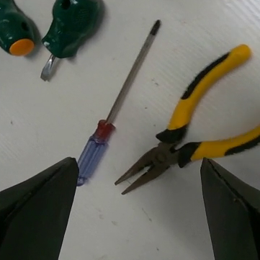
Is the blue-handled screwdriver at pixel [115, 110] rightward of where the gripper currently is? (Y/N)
N
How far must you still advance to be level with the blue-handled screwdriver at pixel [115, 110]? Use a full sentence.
The forward distance from the fingertips along the tool axis to the blue-handled screwdriver at pixel [115, 110] is 9.5 cm.
